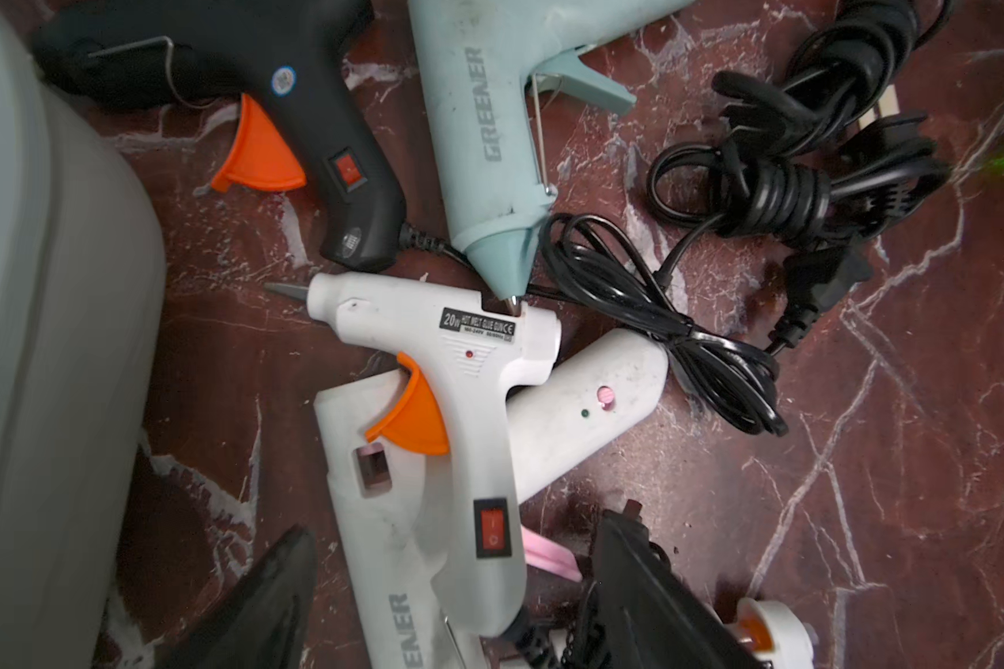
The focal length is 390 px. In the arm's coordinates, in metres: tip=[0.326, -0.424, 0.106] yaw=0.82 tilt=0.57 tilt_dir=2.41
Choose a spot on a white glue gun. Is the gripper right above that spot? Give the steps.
White glue gun: at (442, 337)
Where the gripper would land: (456, 497)
Offset right in the image ≈ -0.005 m
Offset up in the image ≈ 0.050 m
Image right, in the arm's axes = (cos(yaw), sin(yaw)) = (cos(0.82), sin(0.82)) = (0.682, 0.731)
Image up, in the arm's axes = (-sin(yaw), cos(yaw)) = (-0.731, 0.682)
Move = offset right × image right + offset up × image up = -0.005 × (0.682, 0.731) + 0.050 × (-0.731, 0.682) = (-0.040, 0.030) m
New position = tip + move = (0.326, -0.424) + (-0.040, 0.030) = (0.286, -0.394) m
Distance to move = √((-0.040)² + 0.030²) = 0.050 m
Lined up (within 0.02 m)? 0.050 ≥ 0.02, so no
